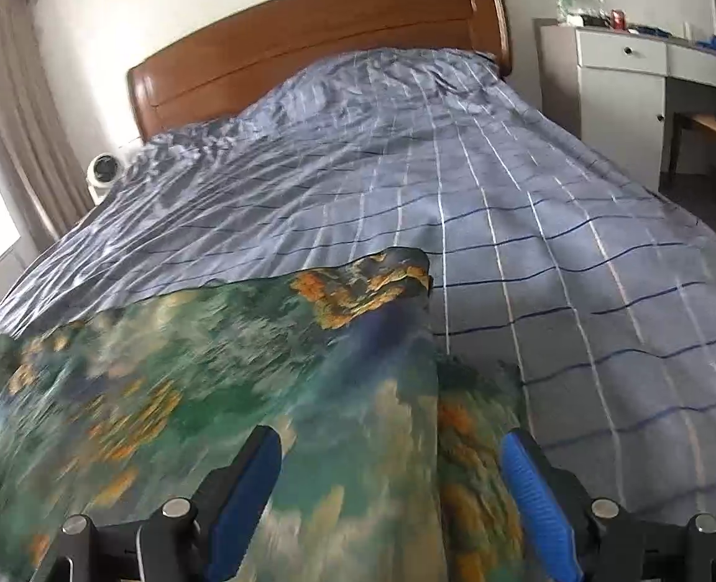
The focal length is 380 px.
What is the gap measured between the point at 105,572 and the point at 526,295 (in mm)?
294

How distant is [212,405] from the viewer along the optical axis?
0.194m

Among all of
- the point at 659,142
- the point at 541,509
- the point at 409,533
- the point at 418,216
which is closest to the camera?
the point at 541,509

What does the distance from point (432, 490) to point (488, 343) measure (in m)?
0.145

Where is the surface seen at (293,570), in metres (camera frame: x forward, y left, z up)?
(0.108, 0.025, -0.098)

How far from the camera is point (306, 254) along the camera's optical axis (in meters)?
0.425

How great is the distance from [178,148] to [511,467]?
5.250ft

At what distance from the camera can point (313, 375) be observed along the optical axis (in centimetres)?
19.3

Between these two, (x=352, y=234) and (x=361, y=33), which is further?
(x=361, y=33)

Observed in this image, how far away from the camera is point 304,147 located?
0.924 m

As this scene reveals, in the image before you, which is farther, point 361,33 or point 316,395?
point 361,33

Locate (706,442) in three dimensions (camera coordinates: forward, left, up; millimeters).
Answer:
(130, -192, -79)

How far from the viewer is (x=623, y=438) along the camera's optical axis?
0.524 ft

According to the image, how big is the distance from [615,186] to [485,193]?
0.171m

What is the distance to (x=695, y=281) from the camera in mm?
217

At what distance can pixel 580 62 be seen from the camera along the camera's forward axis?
1.023m

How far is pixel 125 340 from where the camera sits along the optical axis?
0.878 feet

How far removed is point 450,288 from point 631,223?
0.639 feet

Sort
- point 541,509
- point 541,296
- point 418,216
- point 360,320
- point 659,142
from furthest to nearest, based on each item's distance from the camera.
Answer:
point 659,142 > point 418,216 > point 541,296 > point 360,320 > point 541,509

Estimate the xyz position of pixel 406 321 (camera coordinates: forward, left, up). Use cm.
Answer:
(20.7, -2.7, -1.6)

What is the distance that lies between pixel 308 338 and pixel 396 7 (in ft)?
5.330

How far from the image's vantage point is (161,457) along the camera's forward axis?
0.165m

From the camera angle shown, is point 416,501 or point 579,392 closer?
point 416,501
